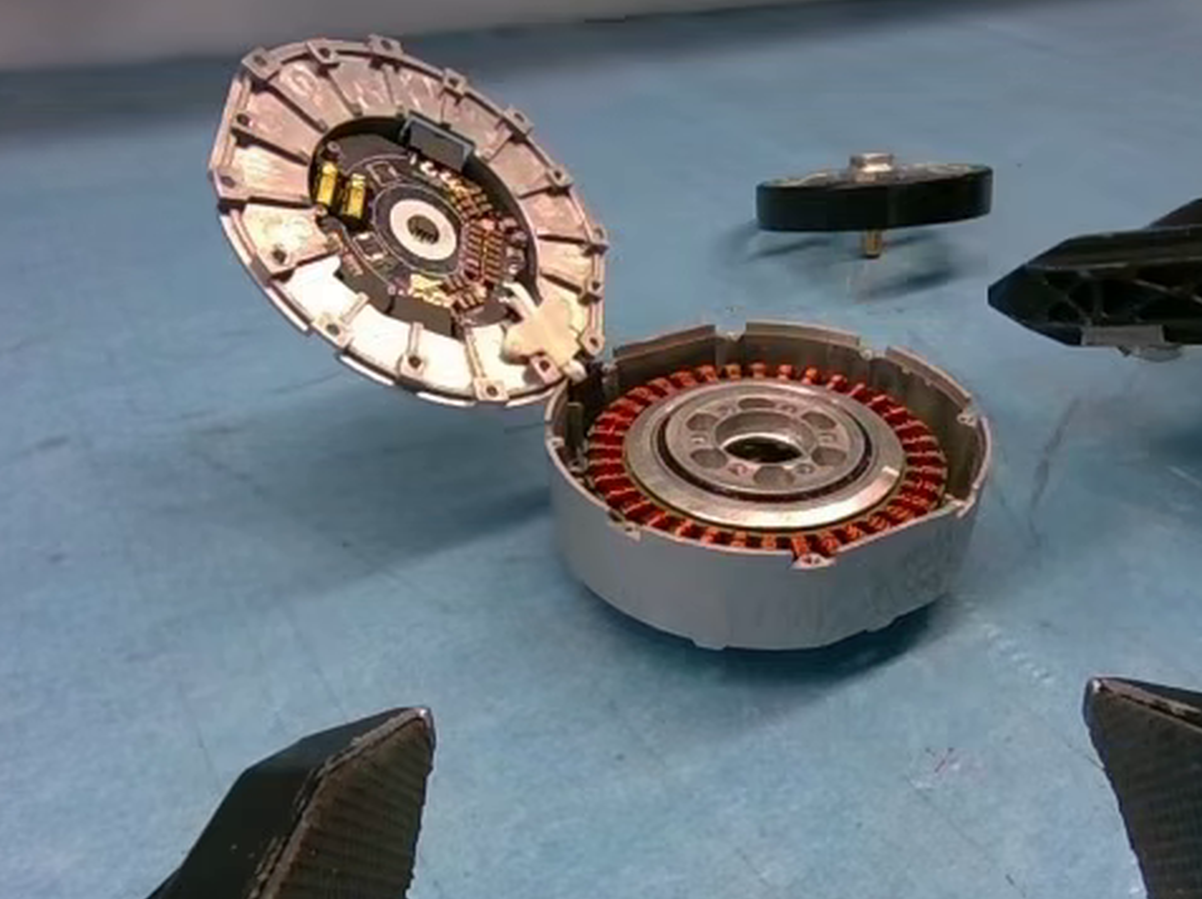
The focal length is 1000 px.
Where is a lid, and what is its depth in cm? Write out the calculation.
Position in the image: (394, 207)
Endpoints: (227, 104), (600, 347)
Size in the image = sqrt((600 - 227)**2 + (347 - 104)**2) = 445 px
True size ~ 9.0 cm
Depth = focal length * true size / size in the image = 1000 * 9.0 / 445 = 20.2 cm
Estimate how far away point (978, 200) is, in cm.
35.3
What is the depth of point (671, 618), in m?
0.20
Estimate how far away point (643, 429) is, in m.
0.22
